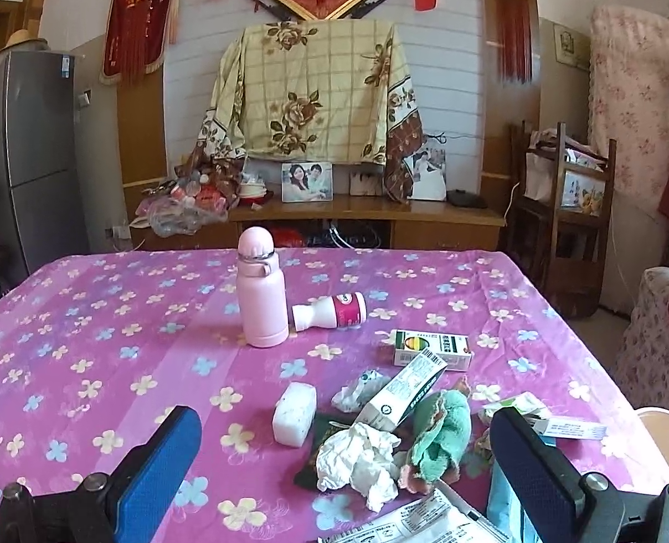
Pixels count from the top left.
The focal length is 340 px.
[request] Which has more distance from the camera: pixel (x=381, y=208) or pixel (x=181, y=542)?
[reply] Pixel (x=381, y=208) is farther.
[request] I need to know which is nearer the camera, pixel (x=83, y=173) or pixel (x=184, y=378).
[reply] Should be pixel (x=184, y=378).
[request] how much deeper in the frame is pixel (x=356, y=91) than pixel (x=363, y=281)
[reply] Pixel (x=356, y=91) is 781 mm farther back.
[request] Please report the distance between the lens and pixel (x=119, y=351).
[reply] It's 460 mm away.
